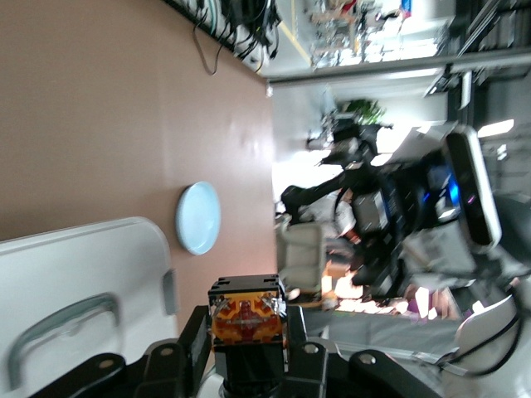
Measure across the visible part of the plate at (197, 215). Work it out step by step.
Actual span ≈ 18.5 cm
Opposite edges: (197, 182), (197, 254)
Apparent span = 254 − 182 = 72 px
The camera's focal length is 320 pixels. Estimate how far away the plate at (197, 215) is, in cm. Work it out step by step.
Distance from the camera = focal length × actual span / apparent span = 320 × 18.5 / 72 = 82.2 cm
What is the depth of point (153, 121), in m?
0.676
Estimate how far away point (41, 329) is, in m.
0.302
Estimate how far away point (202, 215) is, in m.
0.852
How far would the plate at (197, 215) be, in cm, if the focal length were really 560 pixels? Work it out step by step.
Distance from the camera = focal length × actual span / apparent span = 560 × 18.5 / 72 = 143.9 cm
